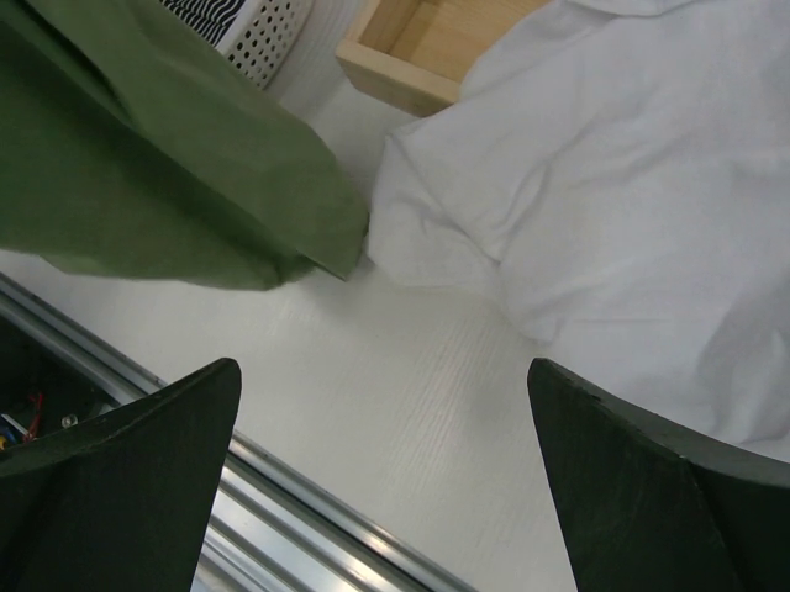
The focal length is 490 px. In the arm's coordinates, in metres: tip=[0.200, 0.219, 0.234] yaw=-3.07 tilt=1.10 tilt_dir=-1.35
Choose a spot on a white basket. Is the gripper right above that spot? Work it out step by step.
White basket: pixel (259, 40)
Going straight down, the gripper lands at: (470, 387)
Offset right in the image: about -0.157 m
Offset up in the image: about 0.282 m
Image right, in the arm's axes = (cos(yaw), sin(yaw)) = (cos(-3.07), sin(-3.07)) = (-0.997, -0.072)
Image up, in the arm's axes = (-sin(yaw), cos(yaw)) = (0.072, -0.997)
Move = offset right * image right + offset up * image up = -0.157 * (-0.997, -0.072) + 0.282 * (0.072, -0.997) = (0.177, -0.270) m
New position = tip + move = (0.200, 0.219) + (0.177, -0.270) = (0.377, -0.051) m
Length of the move = sqrt(0.177^2 + (-0.270)^2) = 0.323 m
Lined up (within 0.02 m)? 0.323 >= 0.02, so no
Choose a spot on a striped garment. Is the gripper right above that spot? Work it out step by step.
Striped garment: pixel (210, 17)
Going straight down, the gripper lands at: (470, 387)
Offset right in the image: about -0.213 m
Offset up in the image: about 0.323 m
Image right, in the arm's axes = (cos(yaw), sin(yaw)) = (cos(-3.07), sin(-3.07)) = (-0.997, -0.072)
Image up, in the arm's axes = (-sin(yaw), cos(yaw)) = (0.072, -0.997)
Move = offset right * image right + offset up * image up = -0.213 * (-0.997, -0.072) + 0.323 * (0.072, -0.997) = (0.236, -0.307) m
New position = tip + move = (0.200, 0.219) + (0.236, -0.307) = (0.436, -0.088) m
Length of the move = sqrt(0.236^2 + (-0.307)^2) = 0.387 m
Lined up (within 0.02 m)? 0.387 >= 0.02, so no
